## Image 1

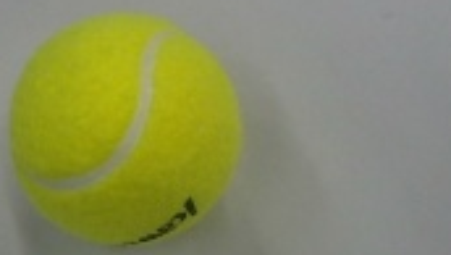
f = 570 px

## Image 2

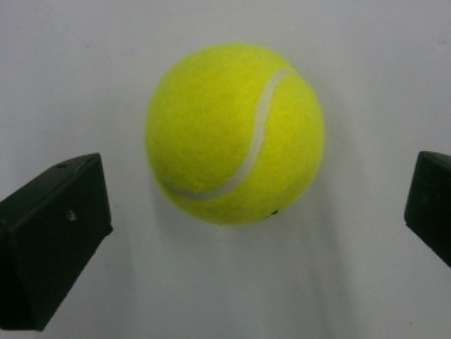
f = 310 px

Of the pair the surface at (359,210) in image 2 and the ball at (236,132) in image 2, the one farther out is the surface at (359,210) in image 2.
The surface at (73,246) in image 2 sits 76 millimeters from the camera.
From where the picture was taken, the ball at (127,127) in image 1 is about 138 millimeters away.
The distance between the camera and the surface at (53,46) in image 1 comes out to 152 millimeters.
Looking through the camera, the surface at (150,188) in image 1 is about 142 millimeters away.
